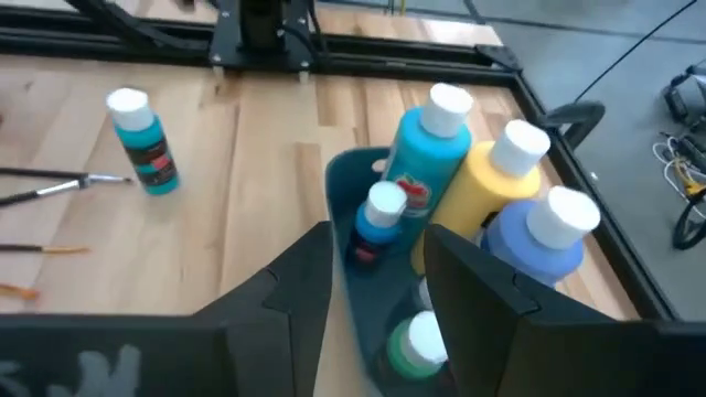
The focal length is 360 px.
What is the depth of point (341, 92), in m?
0.470
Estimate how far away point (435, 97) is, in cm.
21.8
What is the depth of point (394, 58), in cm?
51.8
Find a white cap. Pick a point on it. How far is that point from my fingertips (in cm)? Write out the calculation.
Where the fingertips would meet: at (385, 261), depth: about 10.9 cm
White cap: at (565, 214), depth: about 17.6 cm
Ahead = object depth - fingertip depth = 17.6 - 10.9 = 6.7 cm
Right of the fingertips: about 9.6 cm
Down from the fingertips: about -1.1 cm
Distance = sqrt(ahead^2 + right^2 + down^2) = sqrt(6.7^2 + 9.6^2 + (-1.1)^2) = 11.8 cm
